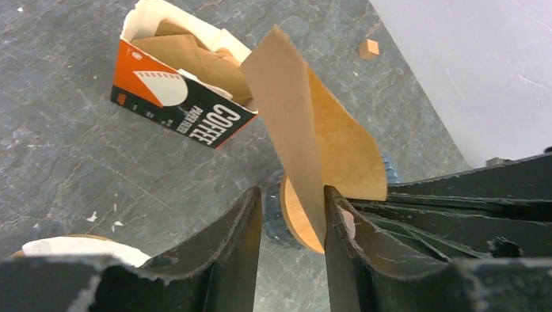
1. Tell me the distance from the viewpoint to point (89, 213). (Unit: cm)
It's 35.9 centimeters away.
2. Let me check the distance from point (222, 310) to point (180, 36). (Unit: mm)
I'd say 312 millimeters.
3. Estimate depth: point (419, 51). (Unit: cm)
About 67.7 centimeters.
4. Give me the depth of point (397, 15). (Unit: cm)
67.2 centimeters or so.
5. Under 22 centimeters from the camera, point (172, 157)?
no
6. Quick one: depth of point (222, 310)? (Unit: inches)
The depth is 2.7 inches.
